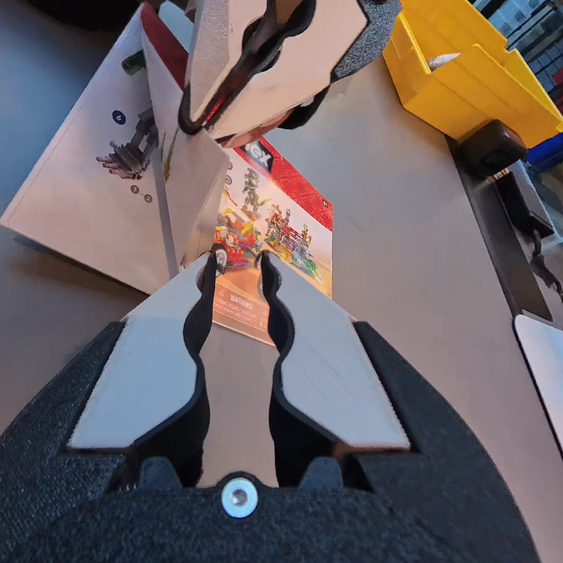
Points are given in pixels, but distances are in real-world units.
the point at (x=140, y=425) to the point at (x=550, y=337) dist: 51.8 centimetres
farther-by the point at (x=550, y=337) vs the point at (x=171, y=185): 30.1 centimetres
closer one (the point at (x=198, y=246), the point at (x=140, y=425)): The point at (x=140, y=425)
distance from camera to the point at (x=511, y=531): 5.5 centimetres
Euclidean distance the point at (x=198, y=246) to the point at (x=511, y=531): 12.7 centimetres
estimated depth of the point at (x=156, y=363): 7.7 centimetres
